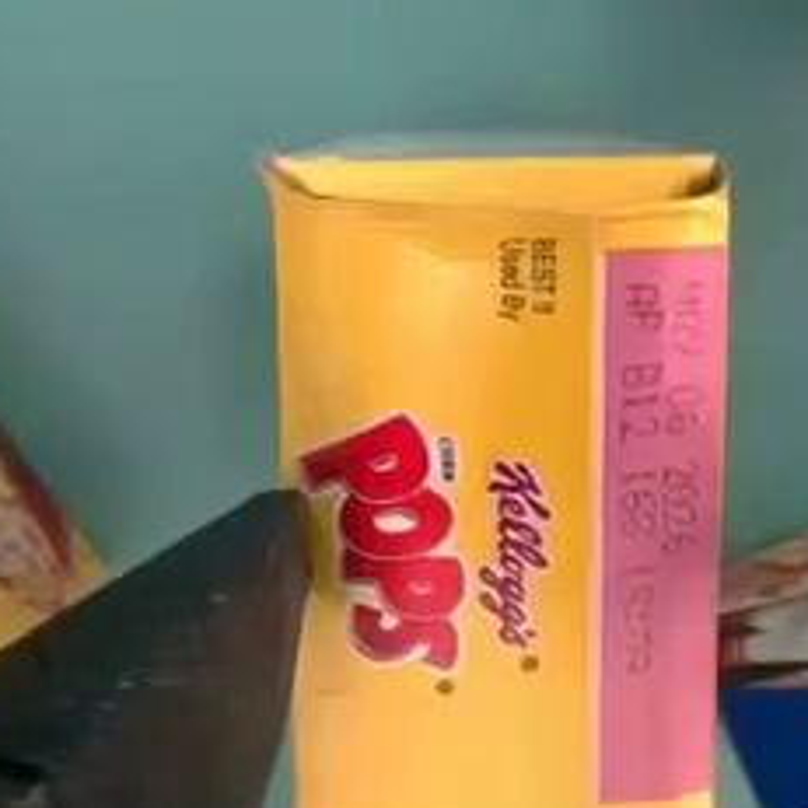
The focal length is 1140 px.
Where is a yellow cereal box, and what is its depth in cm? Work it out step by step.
Pixel: (501, 281)
Edges: (312, 504), (717, 497)
Apparent span = sqrt((717 - 312)**2 + (504 - 497)**2) = 405 px
Physical span ~ 3.7 cm
Distance = focal length * physical span / apparent span = 1140 * 3.7 / 405 = 10.4 cm
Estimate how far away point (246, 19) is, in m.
0.21
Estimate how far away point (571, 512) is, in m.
0.10
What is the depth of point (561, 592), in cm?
10.4
